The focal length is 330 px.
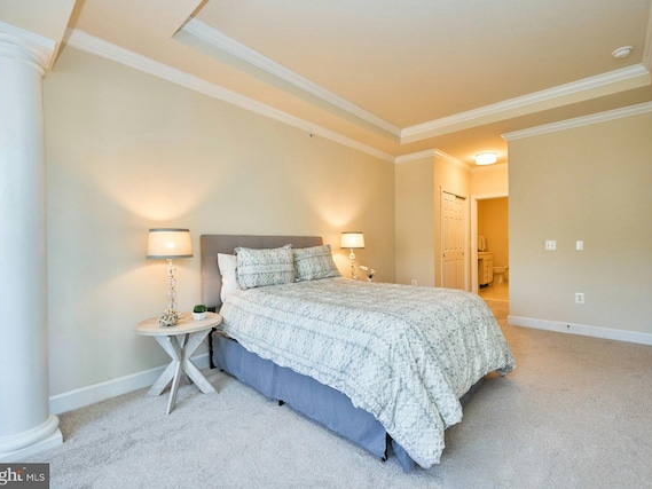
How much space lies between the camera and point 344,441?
6.17ft

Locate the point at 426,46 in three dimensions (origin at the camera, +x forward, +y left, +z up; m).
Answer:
(2.72, -0.85, 1.66)

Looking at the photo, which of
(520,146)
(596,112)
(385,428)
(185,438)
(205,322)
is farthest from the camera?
(520,146)

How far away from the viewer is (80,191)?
2.39 m

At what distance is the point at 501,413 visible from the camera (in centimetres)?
212

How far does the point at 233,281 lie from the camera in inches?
117

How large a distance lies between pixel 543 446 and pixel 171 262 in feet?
9.19

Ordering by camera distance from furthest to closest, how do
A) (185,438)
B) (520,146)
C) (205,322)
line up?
(520,146) → (205,322) → (185,438)

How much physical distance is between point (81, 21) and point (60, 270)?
168 cm

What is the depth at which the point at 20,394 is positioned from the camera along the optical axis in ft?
6.04

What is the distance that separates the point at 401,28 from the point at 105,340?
325cm

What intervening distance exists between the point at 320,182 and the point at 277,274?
161cm

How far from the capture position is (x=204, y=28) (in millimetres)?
2527

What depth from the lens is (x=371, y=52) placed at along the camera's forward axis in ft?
9.27

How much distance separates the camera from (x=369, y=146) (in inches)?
193

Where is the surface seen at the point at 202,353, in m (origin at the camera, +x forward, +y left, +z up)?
(3.04, 1.12, -0.99)

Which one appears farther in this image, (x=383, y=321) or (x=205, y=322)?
(x=205, y=322)

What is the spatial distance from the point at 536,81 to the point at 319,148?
2.46 m

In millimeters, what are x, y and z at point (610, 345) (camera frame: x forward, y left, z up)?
(3451, -3071, -1089)

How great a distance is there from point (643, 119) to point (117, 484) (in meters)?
5.44

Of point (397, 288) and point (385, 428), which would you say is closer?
point (385, 428)

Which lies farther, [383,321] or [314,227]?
[314,227]

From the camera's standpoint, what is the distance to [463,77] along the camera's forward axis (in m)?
3.21
